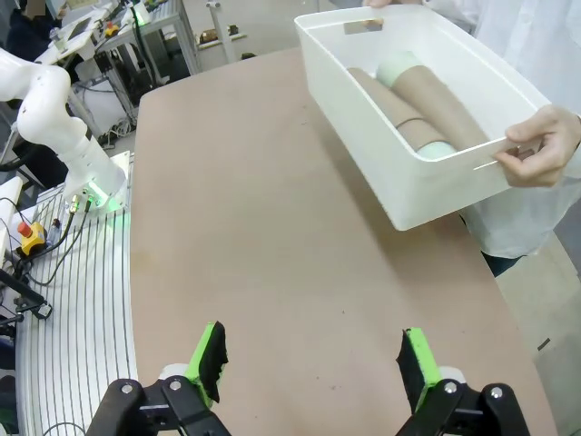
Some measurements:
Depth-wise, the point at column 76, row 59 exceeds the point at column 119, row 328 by 1369 mm.
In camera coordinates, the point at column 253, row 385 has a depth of 428 mm.
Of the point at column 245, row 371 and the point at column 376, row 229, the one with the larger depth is the point at column 376, row 229.
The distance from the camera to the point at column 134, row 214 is 626 mm.
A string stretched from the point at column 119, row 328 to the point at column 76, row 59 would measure 2551 mm.
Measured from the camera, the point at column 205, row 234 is 576 mm away.
